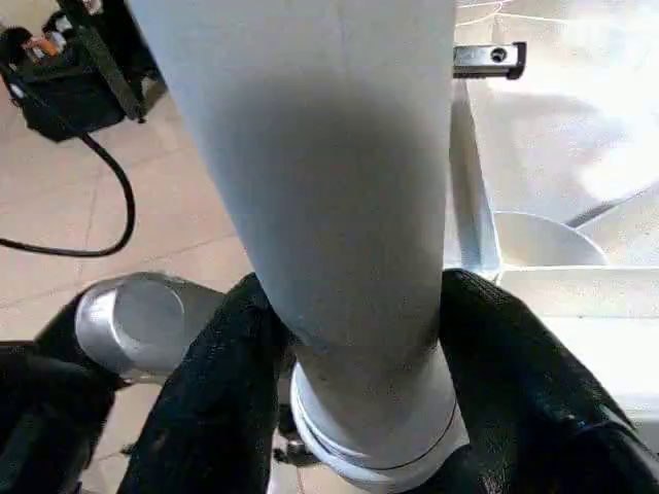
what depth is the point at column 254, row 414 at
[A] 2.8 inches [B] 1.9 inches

[A]

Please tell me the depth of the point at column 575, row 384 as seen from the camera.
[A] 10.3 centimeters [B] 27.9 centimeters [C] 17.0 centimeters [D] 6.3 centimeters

[D]

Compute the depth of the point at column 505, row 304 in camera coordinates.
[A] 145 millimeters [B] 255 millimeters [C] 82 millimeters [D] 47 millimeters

[C]

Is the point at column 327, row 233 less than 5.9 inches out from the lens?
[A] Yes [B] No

[A]

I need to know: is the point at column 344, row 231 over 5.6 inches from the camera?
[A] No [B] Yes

[A]

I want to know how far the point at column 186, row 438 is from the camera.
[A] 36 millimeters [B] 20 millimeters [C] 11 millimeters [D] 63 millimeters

[D]

